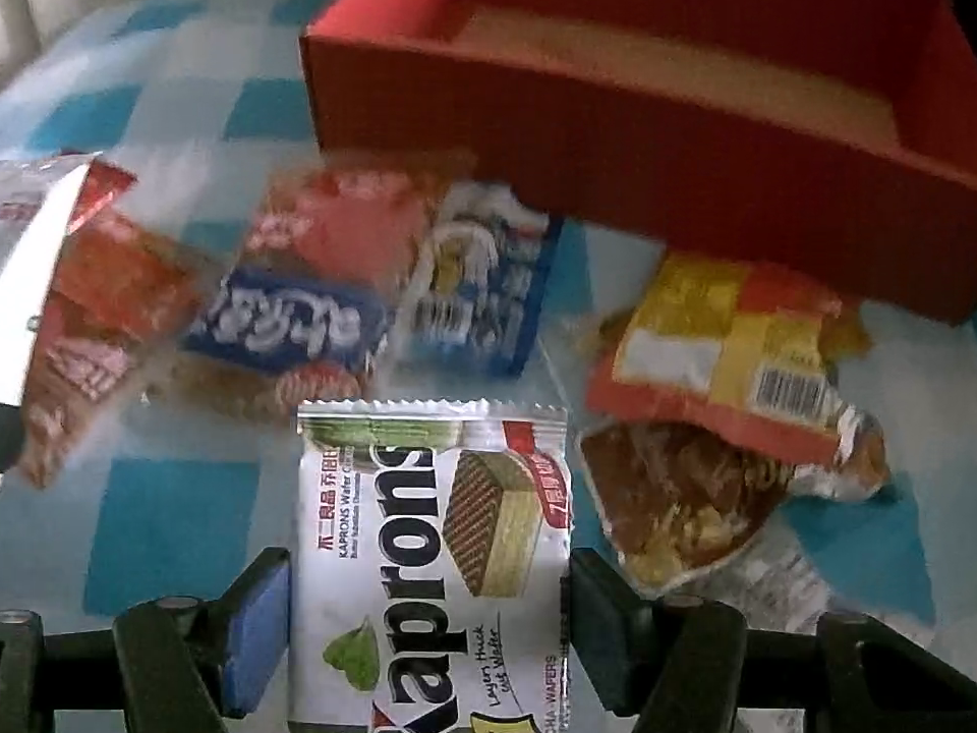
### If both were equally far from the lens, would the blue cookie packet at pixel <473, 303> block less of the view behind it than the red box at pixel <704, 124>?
Yes.

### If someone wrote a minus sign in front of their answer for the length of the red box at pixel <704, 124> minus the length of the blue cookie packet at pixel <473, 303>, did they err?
Yes.

